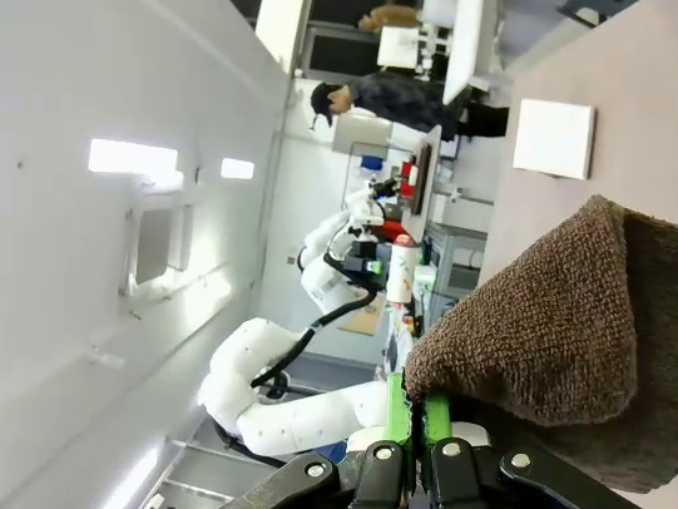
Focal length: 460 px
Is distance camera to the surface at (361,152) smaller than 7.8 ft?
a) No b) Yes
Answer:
a
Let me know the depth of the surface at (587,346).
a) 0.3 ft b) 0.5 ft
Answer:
a
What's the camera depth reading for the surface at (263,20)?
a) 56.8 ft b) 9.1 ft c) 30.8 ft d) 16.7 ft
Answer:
d
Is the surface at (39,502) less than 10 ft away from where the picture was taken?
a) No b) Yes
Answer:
b
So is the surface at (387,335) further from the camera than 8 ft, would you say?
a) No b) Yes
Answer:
b
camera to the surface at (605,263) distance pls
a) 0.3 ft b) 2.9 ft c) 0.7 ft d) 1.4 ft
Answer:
a
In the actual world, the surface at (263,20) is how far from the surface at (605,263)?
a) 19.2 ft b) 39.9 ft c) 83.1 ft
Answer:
a
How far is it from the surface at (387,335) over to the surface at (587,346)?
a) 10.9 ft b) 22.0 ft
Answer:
a
